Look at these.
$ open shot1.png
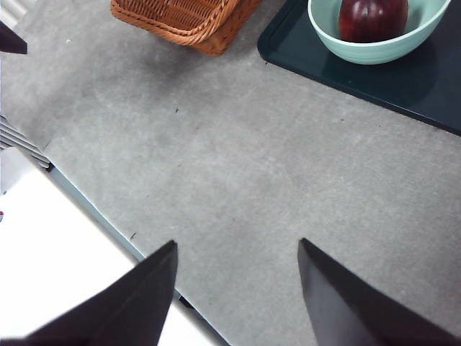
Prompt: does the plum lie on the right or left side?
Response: Right.

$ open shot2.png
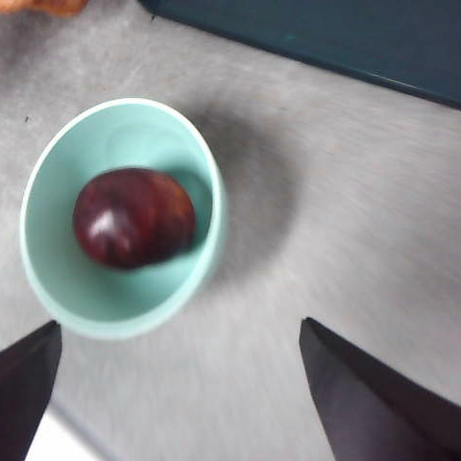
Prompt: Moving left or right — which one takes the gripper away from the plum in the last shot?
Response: Right.

